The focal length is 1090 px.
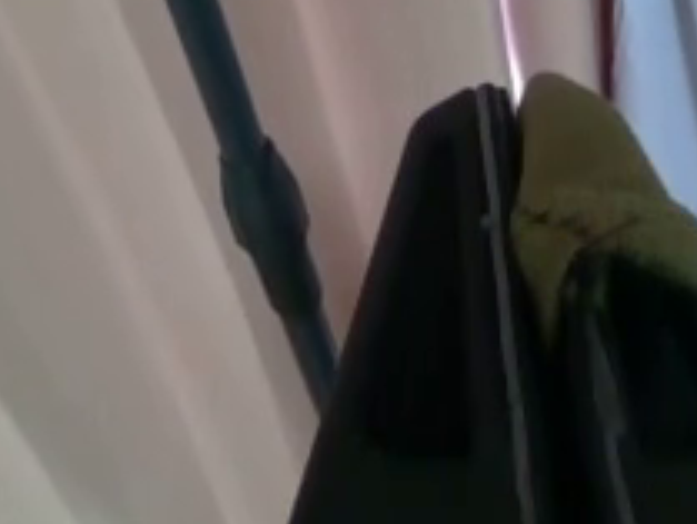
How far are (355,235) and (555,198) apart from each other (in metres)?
0.77

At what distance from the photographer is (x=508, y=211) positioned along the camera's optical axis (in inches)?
4.18

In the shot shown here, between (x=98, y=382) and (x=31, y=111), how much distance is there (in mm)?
260

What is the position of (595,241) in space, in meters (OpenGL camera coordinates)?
(0.022, 0.002, -0.098)

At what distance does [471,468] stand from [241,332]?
741 mm

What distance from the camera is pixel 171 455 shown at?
3.257 ft

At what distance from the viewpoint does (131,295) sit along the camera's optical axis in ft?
2.76

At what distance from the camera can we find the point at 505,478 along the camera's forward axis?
0.268 feet

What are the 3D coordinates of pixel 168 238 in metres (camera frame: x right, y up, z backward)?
(-0.124, 0.018, -0.758)

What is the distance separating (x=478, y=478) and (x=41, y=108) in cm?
66.0

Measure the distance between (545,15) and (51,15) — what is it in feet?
0.95

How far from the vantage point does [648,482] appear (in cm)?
8.0

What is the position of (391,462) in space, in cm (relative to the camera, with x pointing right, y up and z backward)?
(0.3, -1.5, -8.5)

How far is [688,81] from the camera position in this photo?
0.69 meters

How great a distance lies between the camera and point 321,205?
0.83 meters

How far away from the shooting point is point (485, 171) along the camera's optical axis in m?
0.11

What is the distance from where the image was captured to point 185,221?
2.374 feet

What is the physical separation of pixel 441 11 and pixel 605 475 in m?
0.60
